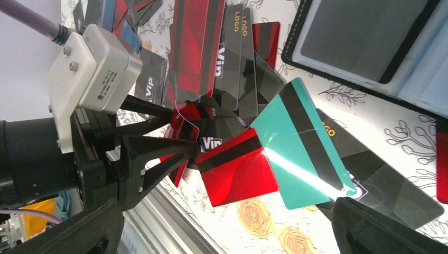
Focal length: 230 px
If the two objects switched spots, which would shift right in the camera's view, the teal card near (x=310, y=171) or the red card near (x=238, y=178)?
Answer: the red card
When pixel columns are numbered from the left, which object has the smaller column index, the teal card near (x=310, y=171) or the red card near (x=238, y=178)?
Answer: the red card
